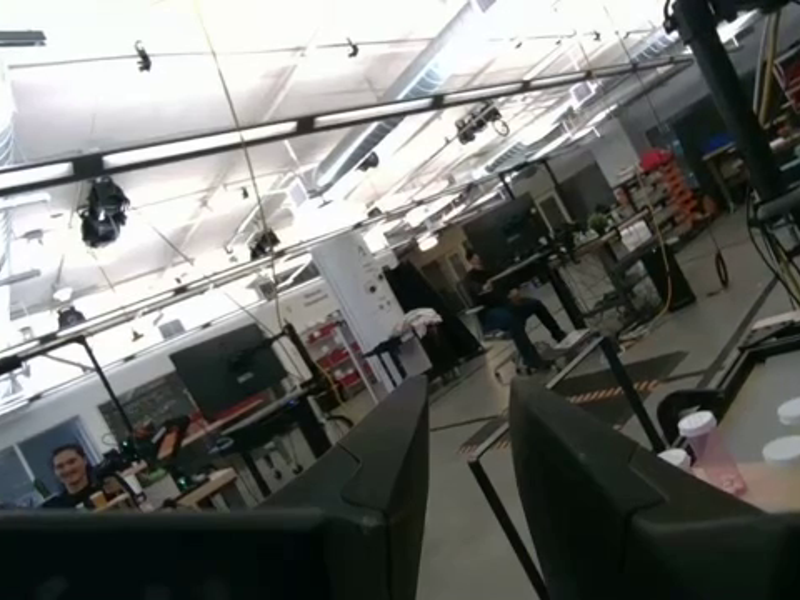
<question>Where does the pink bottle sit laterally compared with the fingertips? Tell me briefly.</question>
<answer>Probably 21.7 cm right.</answer>
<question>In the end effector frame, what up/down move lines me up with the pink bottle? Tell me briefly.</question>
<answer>Estimate: 19.7 cm down.</answer>
